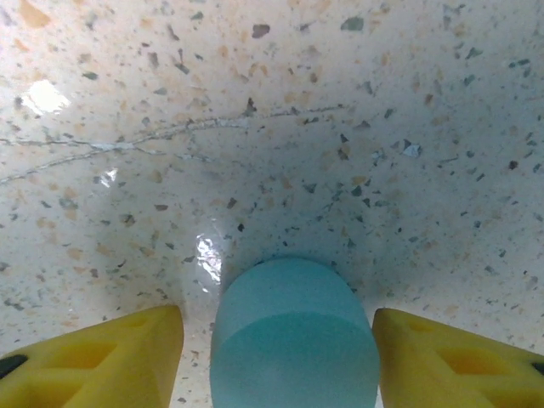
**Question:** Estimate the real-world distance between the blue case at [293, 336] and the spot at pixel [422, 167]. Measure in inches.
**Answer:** 2.0 in

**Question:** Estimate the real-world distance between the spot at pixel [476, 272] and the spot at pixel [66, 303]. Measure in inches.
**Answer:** 4.7 in

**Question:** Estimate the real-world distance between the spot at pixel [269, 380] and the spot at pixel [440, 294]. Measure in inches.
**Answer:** 2.4 in

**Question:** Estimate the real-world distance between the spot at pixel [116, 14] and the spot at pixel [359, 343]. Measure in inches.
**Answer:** 3.2 in

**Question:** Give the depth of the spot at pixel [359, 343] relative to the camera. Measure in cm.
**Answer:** 6.7 cm

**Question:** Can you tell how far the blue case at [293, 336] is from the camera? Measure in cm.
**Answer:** 6.6 cm

